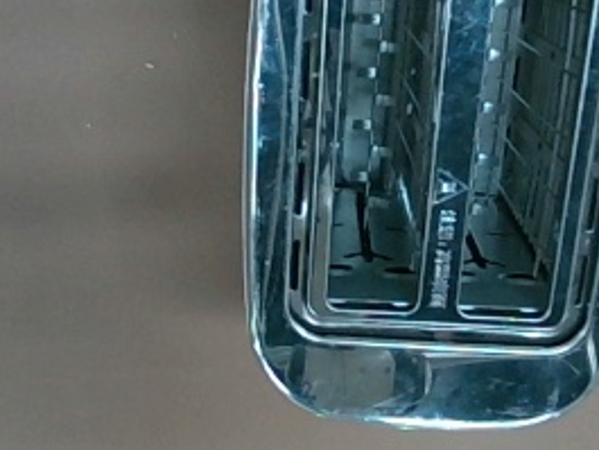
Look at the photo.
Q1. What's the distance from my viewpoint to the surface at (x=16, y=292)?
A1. 54.6 cm

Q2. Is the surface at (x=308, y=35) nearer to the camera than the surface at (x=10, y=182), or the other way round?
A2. The surface at (x=308, y=35)

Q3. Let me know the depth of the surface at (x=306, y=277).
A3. 34.4 cm

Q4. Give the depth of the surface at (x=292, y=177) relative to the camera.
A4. 32.9 cm

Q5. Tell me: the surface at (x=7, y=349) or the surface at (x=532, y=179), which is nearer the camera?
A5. The surface at (x=532, y=179)

